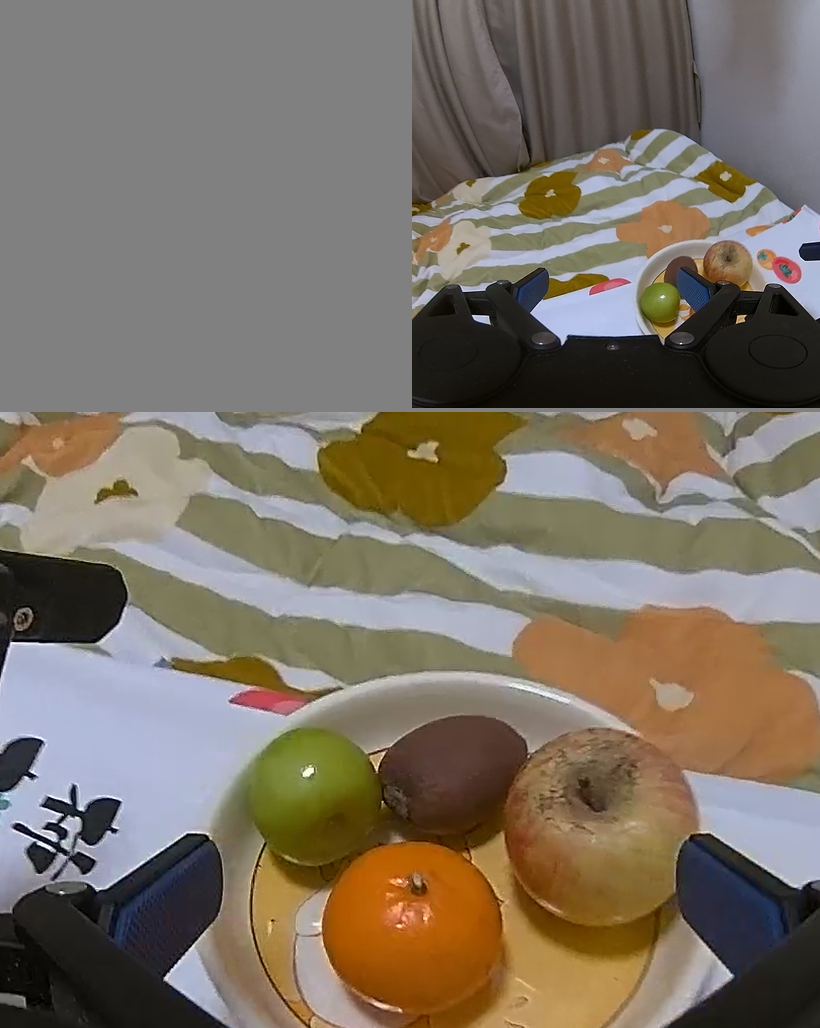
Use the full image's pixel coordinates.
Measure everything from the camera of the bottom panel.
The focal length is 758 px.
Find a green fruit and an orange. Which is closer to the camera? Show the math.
Green fruit: at (313, 794), depth ≈ 27.2 cm
Orange: at (414, 926), depth ≈ 23.0 cm
Comparison: 23.0 < 27.2
Closer: orange
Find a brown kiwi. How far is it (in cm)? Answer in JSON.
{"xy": [455, 774], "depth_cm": 29.5}
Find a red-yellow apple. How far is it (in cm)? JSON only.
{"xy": [600, 824], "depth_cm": 24.5}
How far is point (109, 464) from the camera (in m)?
0.931
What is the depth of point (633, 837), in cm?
24.1
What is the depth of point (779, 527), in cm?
77.1
